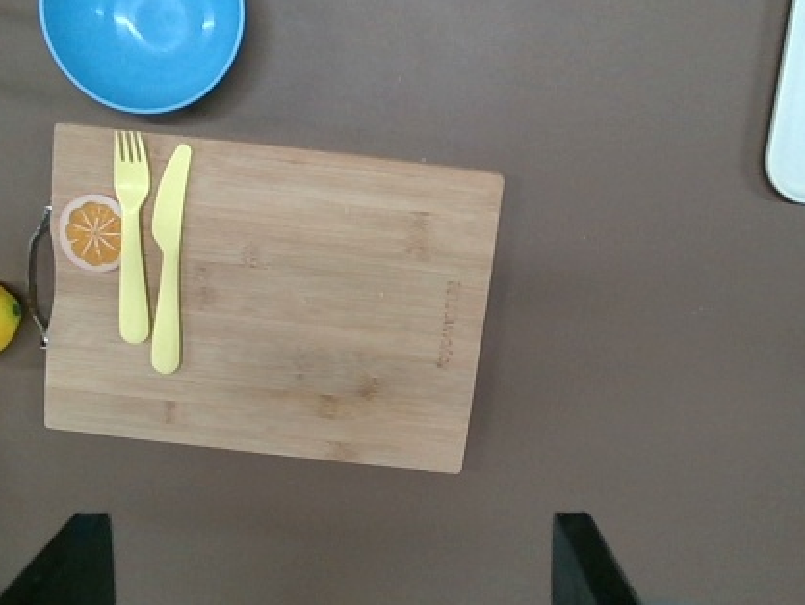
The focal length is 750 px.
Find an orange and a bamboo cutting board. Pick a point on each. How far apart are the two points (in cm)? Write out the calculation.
Orange: at (91, 220), depth: about 55.1 cm
Bamboo cutting board: at (334, 268), depth: about 56.3 cm
Difference across the image: about 18.3 cm
Depth difference = 56.3 - 55.1 = 1.2 cm
Distance = sqrt(difference across the image^2 + depth difference^2) = sqrt(18.3^2 + 1.2^2) = 18.3 cm
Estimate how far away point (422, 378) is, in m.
0.58
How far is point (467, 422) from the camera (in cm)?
58.5
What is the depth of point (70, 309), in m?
0.56
